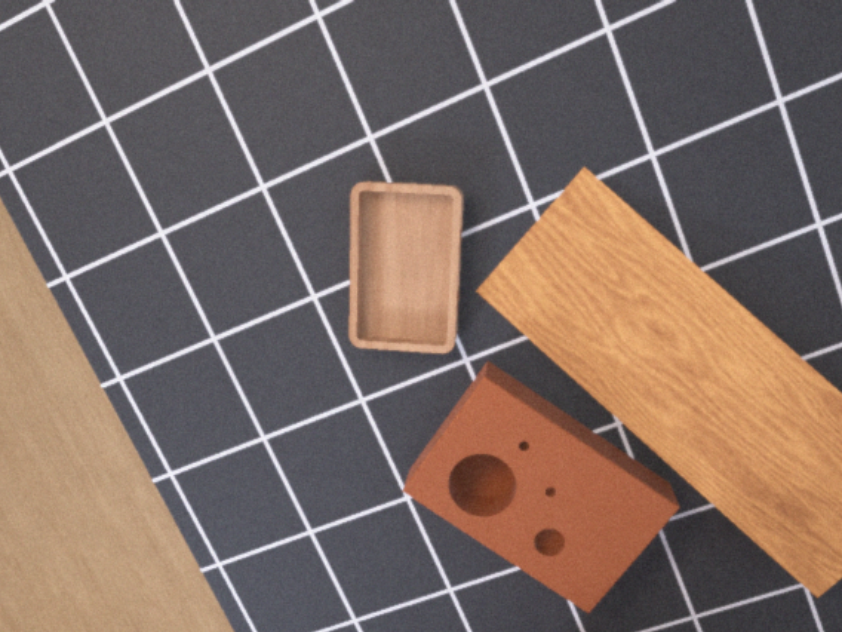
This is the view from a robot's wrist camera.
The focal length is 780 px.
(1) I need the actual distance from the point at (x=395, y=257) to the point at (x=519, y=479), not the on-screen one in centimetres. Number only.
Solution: 11.0
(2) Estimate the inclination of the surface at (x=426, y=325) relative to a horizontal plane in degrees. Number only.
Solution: 0
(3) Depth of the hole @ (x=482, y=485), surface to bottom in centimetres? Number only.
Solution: 2.0
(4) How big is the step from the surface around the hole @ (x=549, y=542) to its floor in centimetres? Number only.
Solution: 0.8
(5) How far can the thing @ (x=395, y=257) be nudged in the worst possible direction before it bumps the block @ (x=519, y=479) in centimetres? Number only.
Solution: 1.7
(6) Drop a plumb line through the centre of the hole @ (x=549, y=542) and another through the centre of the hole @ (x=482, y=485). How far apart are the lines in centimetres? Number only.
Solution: 3.9
